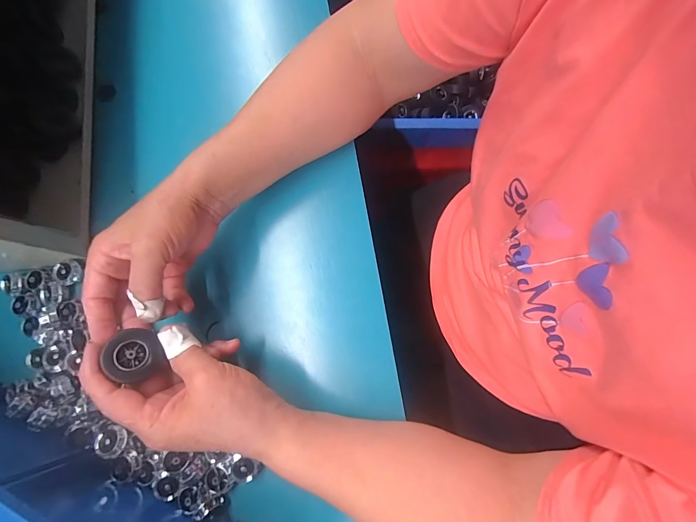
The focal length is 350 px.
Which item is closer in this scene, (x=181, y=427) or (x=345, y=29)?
(x=181, y=427)

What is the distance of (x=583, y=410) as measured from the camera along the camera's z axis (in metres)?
0.230

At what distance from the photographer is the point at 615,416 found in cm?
20.4

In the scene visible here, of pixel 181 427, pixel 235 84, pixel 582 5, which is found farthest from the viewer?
pixel 235 84

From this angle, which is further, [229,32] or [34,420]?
[229,32]

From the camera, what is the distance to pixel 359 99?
30.4 cm

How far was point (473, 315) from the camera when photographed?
1.350 ft

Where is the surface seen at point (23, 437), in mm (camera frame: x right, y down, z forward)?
(-274, 149, 296)

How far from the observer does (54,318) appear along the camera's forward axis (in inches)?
13.55

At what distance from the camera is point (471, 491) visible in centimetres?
22.8

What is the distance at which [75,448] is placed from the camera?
0.994 ft

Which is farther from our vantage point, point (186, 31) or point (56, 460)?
point (186, 31)

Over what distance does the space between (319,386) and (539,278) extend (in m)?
0.194

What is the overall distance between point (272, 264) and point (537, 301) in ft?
0.739

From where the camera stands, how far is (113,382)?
239 mm

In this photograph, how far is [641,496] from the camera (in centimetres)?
17.6

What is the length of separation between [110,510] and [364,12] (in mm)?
448

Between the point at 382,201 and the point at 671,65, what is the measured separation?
0.547m

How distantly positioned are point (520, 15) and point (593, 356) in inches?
8.40

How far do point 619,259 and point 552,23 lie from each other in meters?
0.134

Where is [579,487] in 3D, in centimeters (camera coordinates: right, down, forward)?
(13.6, 13.3, 20.6)

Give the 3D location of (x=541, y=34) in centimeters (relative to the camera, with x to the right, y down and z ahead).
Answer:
(11.2, -13.1, 20.3)

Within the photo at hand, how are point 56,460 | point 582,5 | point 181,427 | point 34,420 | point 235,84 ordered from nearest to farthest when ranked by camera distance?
point 582,5
point 181,427
point 56,460
point 34,420
point 235,84
